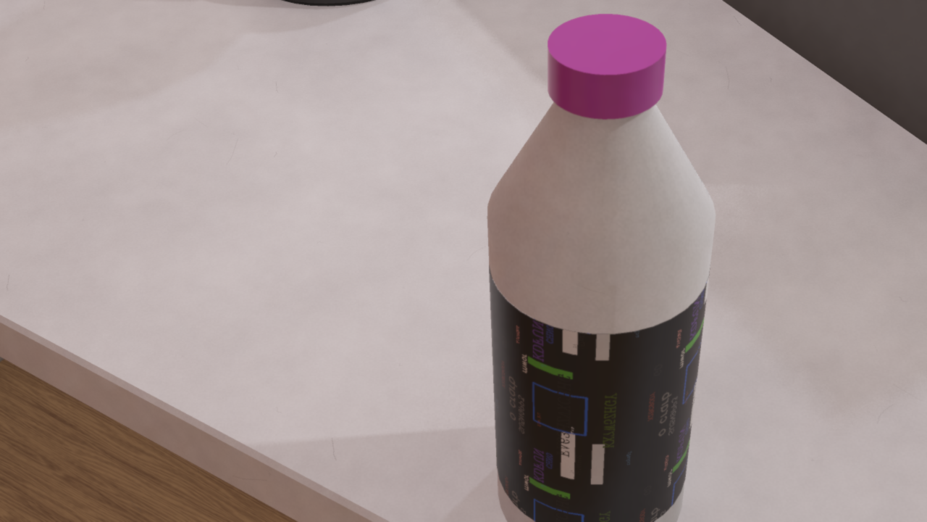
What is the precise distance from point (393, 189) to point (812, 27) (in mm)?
232

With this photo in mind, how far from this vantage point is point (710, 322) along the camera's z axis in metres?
0.481

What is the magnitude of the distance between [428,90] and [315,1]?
11.1 cm

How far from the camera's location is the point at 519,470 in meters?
0.383

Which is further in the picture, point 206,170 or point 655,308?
point 206,170

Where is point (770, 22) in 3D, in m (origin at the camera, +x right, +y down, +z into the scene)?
(0.163, -0.127, 0.643)

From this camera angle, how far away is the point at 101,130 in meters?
0.603

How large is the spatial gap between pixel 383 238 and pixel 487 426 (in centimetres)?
11.9

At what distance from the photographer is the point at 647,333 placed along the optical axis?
0.330 m

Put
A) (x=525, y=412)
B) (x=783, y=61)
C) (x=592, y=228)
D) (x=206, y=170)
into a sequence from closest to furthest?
(x=592, y=228), (x=525, y=412), (x=206, y=170), (x=783, y=61)

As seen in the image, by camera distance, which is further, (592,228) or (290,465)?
(290,465)

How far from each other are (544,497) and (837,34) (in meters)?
0.326

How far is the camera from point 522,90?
61.4 centimetres

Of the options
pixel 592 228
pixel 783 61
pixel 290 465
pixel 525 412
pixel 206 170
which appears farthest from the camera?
pixel 783 61

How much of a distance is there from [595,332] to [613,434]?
42 mm

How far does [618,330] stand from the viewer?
0.327 meters

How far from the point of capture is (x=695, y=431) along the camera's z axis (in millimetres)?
438

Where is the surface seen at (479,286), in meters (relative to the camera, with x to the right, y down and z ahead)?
(0.007, 0.011, 0.503)

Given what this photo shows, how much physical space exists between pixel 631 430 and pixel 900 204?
9.43 inches

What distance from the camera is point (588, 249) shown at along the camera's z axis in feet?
1.033

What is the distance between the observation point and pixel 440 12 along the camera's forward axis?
679 millimetres

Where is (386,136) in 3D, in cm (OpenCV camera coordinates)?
(-3.8, -6.0, 58.9)
